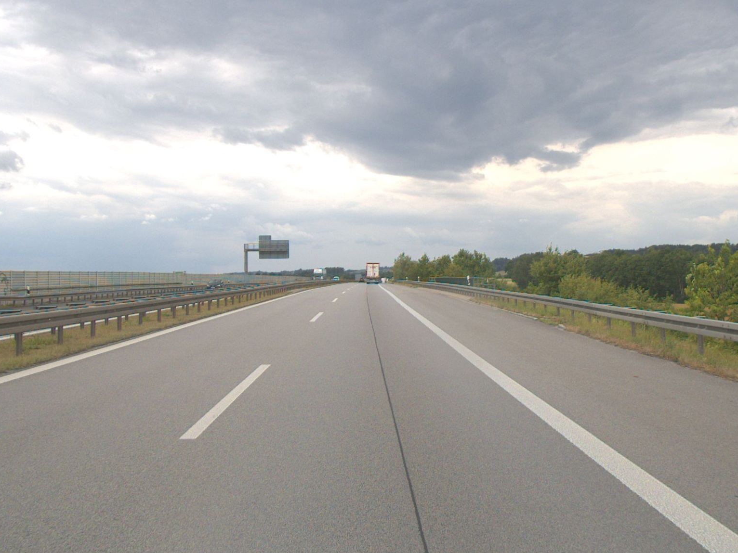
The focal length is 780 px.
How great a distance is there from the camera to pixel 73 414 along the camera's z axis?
8.57m

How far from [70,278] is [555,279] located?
122ft

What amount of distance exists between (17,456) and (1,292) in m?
46.9

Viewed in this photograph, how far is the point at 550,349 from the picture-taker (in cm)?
1596

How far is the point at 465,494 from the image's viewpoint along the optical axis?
5.46 metres

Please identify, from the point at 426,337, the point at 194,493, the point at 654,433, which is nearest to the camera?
the point at 194,493

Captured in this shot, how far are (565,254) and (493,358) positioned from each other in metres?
31.2

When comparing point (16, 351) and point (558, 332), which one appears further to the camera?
point (558, 332)

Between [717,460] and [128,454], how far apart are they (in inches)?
195

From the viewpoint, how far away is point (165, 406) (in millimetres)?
9024

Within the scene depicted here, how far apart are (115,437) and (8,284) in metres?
47.4

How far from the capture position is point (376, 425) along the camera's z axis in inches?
314

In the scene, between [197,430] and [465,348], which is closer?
[197,430]

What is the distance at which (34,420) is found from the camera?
8.25m

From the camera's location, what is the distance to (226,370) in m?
12.6

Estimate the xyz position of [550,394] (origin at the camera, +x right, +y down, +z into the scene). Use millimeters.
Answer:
(2341, 1457, 10034)

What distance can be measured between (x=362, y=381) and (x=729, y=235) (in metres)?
18.1

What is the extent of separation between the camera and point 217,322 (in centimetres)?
2493

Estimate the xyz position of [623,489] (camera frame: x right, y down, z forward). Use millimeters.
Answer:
(1830, 1460, 5582)

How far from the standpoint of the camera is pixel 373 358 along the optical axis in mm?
14220

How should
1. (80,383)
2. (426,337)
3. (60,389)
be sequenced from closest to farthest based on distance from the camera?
(60,389) < (80,383) < (426,337)

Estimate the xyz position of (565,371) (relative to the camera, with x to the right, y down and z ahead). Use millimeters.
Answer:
(3143, 1451, 12439)

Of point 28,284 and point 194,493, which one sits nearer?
point 194,493
